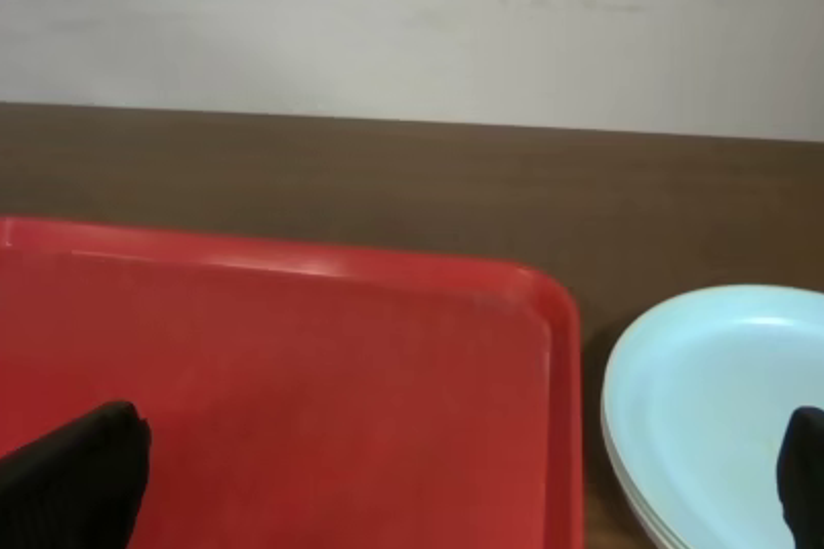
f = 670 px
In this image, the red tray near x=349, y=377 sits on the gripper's left.
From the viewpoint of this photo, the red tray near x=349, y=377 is 34 centimetres away.
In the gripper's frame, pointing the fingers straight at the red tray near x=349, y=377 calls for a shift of 6 centimetres left and 15 centimetres down.
